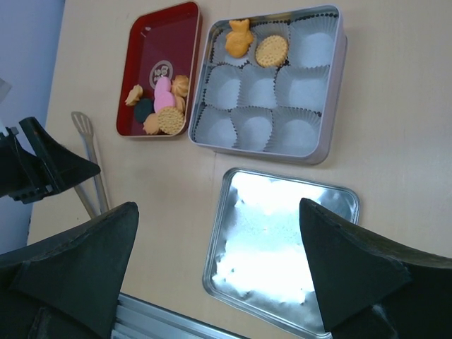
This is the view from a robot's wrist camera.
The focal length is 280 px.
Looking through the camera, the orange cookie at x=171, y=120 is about 0.450 m away.
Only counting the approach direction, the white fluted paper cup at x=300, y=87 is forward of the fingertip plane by 0.241 m.
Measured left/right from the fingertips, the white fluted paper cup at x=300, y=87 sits 0.104 m right.
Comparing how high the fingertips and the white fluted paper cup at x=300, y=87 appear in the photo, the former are lower.
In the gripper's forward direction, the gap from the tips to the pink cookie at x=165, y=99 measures 0.305 m.
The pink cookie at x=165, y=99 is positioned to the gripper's left.
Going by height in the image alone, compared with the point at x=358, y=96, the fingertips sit lower.
